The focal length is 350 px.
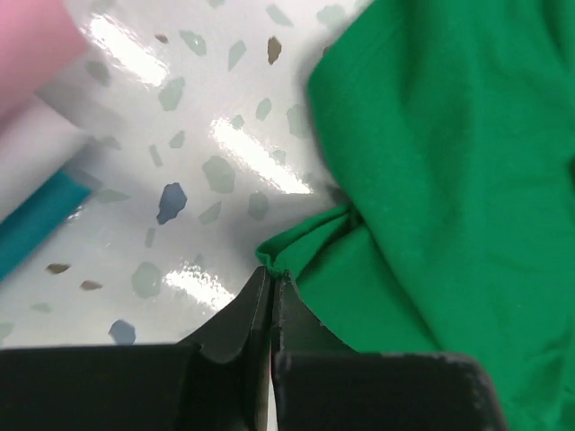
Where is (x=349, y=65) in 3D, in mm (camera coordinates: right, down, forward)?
(29, -79, 179)

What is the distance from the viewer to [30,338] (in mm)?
166

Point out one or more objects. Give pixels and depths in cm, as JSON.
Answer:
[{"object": "green t-shirt", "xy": [431, 180], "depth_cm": 20.7}]

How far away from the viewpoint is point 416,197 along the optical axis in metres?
0.206

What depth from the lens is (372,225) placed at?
0.658ft

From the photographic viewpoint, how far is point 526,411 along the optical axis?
286 mm

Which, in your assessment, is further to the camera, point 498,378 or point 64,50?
point 498,378

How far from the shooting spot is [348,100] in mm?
181

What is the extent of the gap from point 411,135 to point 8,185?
0.609 ft

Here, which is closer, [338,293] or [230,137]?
[230,137]

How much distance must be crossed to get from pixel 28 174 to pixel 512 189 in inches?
10.69

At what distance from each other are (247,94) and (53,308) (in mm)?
140

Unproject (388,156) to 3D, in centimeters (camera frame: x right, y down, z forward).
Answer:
(5.3, -3.4, 19.5)

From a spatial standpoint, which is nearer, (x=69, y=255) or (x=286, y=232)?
(x=69, y=255)

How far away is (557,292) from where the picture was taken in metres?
0.277

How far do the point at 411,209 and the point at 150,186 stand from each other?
144mm

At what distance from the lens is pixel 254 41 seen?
0.169 meters

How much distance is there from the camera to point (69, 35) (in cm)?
11.4
